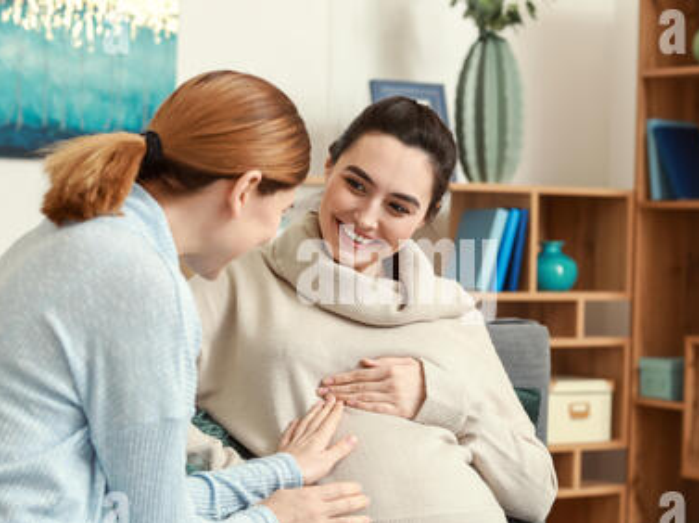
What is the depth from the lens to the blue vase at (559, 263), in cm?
350.7
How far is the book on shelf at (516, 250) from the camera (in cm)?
342.0
